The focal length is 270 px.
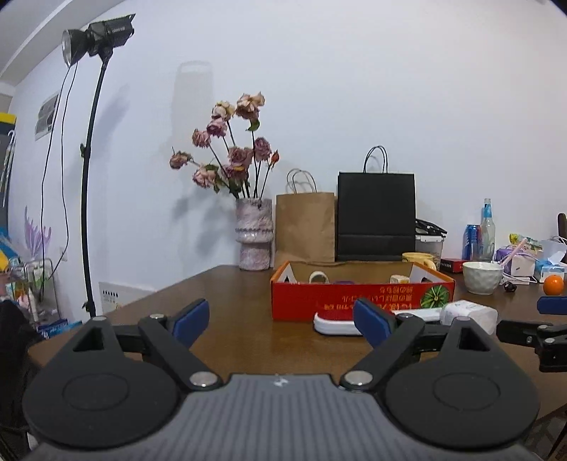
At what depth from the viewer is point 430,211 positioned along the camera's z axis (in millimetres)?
858

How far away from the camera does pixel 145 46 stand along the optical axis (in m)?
1.046

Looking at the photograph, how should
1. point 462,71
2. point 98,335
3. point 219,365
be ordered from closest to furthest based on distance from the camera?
point 98,335 < point 219,365 < point 462,71

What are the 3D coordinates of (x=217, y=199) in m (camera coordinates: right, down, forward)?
(-0.254, -0.145, 1.011)

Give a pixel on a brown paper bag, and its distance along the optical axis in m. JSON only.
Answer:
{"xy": [305, 225], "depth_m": 0.883}

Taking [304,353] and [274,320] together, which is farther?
[274,320]

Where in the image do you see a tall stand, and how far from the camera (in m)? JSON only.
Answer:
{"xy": [85, 171], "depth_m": 0.741}

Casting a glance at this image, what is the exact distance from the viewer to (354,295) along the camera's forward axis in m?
0.413

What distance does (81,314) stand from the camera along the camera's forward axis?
1234 millimetres

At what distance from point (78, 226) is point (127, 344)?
1.569m

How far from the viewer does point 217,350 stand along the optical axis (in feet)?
1.062

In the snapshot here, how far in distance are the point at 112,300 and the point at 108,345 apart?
1.400 meters

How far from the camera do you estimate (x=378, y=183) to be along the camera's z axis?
0.787 m

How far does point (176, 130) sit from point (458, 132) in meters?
1.173

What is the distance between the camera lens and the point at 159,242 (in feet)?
3.530

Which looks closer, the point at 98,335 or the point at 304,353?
the point at 98,335

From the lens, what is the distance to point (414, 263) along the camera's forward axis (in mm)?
604

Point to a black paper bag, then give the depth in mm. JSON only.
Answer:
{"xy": [376, 215], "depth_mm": 791}

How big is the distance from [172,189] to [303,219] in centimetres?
57.7

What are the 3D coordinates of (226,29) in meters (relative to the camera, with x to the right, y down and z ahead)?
(-0.265, -0.982, 0.958)
